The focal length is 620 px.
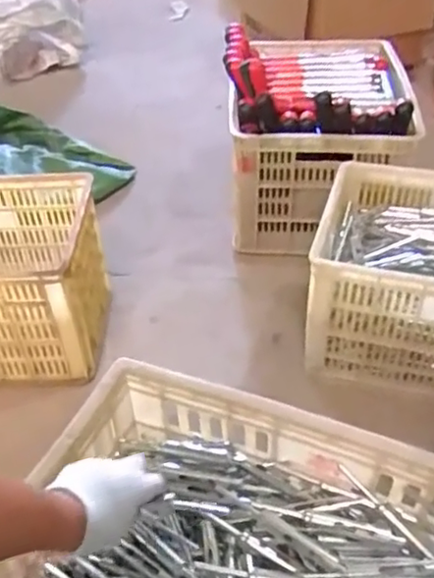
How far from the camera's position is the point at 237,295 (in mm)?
1250

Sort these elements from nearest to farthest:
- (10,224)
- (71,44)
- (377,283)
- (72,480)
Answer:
(72,480) → (377,283) → (10,224) → (71,44)

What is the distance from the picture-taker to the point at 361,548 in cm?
62.9

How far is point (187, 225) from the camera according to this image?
144.9 cm

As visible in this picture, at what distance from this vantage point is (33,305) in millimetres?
976

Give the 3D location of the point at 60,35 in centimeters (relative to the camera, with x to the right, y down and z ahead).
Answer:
(-51.0, -82.2, 204.6)

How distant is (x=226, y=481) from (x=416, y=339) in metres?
0.43

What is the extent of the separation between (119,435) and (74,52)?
67.82 inches

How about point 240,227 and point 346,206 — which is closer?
point 346,206

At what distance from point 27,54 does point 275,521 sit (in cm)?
190.0

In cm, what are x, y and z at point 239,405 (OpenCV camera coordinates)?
(2.4, 13.0, 67.7)

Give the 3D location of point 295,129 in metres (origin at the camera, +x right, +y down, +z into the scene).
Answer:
(0.149, -0.305, 1.207)

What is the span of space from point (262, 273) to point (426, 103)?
971 millimetres

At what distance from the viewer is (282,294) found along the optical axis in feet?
4.04

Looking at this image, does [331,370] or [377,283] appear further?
[331,370]

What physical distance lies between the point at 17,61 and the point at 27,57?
3.9 cm

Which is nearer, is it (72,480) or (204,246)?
(72,480)

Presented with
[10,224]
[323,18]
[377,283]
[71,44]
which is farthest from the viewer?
[71,44]

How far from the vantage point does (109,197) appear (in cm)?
156.7

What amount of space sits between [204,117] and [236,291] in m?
0.79

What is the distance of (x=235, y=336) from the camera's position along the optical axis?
117.5 cm

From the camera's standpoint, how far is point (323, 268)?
3.016 ft

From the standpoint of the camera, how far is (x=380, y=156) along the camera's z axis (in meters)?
1.19
